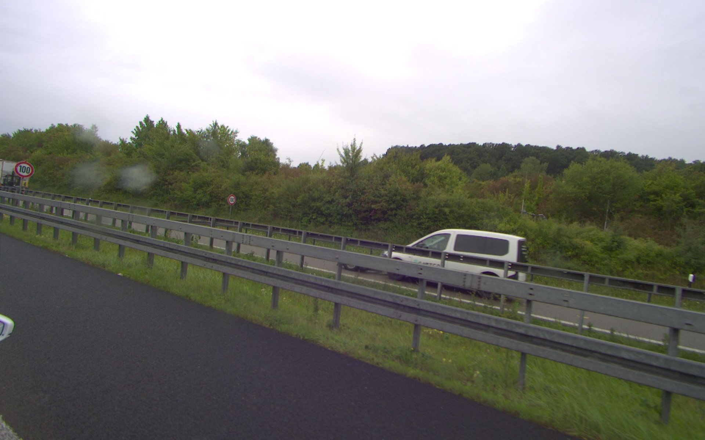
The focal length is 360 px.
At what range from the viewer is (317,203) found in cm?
2680

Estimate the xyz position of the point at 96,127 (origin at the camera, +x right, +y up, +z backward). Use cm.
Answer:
(-4497, 1728, -6312)

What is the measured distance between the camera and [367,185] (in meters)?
25.6

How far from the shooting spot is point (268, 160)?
36.0 meters

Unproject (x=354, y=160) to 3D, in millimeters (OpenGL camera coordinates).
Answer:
(59, 4840, -26407)

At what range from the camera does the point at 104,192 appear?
43363 millimetres

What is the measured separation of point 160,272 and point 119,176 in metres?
42.4

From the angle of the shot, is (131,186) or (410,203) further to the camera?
(131,186)

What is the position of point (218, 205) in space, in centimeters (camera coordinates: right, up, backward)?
(-1271, 217, -3388)

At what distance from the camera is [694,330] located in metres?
3.37

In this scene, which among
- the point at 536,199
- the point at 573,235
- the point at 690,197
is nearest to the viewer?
the point at 573,235

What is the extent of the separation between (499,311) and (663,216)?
148ft

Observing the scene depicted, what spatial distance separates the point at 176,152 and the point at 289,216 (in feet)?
62.0

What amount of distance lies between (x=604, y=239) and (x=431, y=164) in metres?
12.7

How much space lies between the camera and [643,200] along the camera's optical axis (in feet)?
141

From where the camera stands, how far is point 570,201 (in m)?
49.6

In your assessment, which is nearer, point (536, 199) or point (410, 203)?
point (410, 203)

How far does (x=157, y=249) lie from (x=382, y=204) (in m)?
17.5

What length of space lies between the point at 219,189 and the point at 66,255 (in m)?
25.3

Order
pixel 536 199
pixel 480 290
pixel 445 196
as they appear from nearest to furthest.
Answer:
pixel 480 290 → pixel 445 196 → pixel 536 199

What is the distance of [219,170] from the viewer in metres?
37.5

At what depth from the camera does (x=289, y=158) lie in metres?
43.4

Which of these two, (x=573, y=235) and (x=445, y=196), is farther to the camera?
(x=445, y=196)
